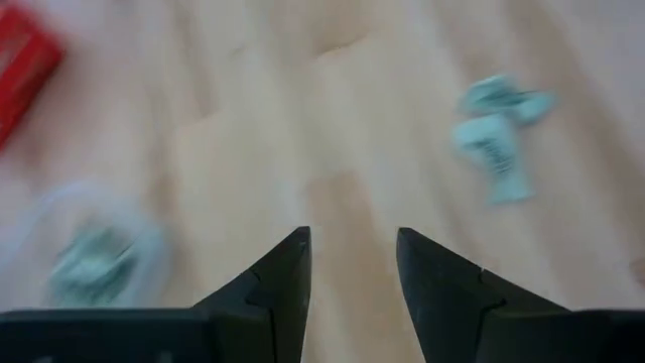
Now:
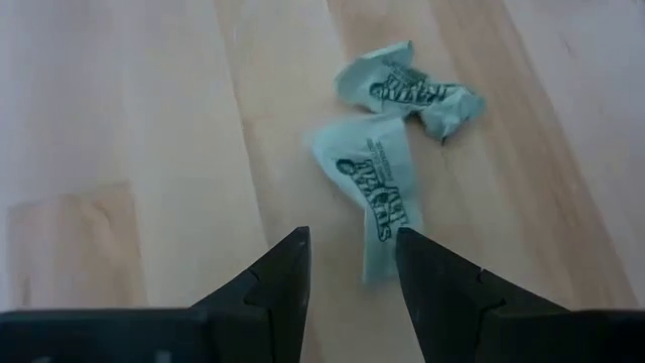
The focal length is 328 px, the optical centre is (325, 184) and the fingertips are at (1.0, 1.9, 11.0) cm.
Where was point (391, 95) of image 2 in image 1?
[493, 103]
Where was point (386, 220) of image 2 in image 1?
[506, 181]
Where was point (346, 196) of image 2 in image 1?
[480, 169]
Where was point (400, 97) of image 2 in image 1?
[499, 103]
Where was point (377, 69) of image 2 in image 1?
[483, 89]
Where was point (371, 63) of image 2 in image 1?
[480, 87]
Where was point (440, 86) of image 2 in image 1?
[523, 95]
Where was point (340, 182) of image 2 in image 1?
[475, 160]
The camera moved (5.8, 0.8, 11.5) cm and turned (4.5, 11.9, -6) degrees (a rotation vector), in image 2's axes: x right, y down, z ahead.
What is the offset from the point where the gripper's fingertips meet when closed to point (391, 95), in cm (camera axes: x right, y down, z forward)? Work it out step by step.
In image 1: (493, 103)
Lens distortion: small
With the camera's turn undone = (493, 103) rotated by (-4.5, -11.9, 6) degrees = (418, 148)
Disparity in y = 148 - 95 = 53 px
Pixels from centre = 148 - 184 = -36 px
Depth = (focal length * move down - pixels from centre * move ahead) / disparity = (328 * 0.8 - (-36) * 11.5) / 53 = (262.4 - (-414)) / 53 = 676.4 / 53 = 12.8 cm
Right of the camera = (x - centre x) * depth / focal length = (391 - 325) * 12.8 / 328 = 2.6 cm
Down from the camera = (y - centre y) * depth / focal length = (95 - 184) * 12.8 / 328 = -3.5 cm
Offset = (right, down, depth) - fingertips = (2.6, -3.5, 12.8) - (1.0, 1.9, 11.0) = (1.6, -5.4, 1.8) cm
Between the fingers? no
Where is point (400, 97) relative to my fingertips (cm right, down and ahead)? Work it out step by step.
In image 1: (499, 103)
Lens distortion: small
With the camera's turn undone = (499, 103) rotated by (-4.5, -11.9, 6) degrees = (423, 149)
Disparity in y = 149 - 97 = 52 px
Pixels from centre = 149 - 184 = -35 px
Depth = (focal length * move down - pixels from centre * move ahead) / disparity = (328 * 0.8 - (-35) * 11.5) / 52 = (262.4 - (-402.5)) / 52 = 664.9 / 52 = 12.8 cm
Right of the camera = (x - centre x) * depth / focal length = (400 - 325) * 12.8 / 328 = 2.9 cm
Down from the camera = (y - centre y) * depth / focal length = (97 - 184) * 12.8 / 328 = -3.4 cm
Offset = (right, down, depth) - fingertips = (2.9, -3.4, 12.8) - (1.0, 1.9, 11.0) = (1.9, -5.3, 1.8) cm
Between the fingers? no
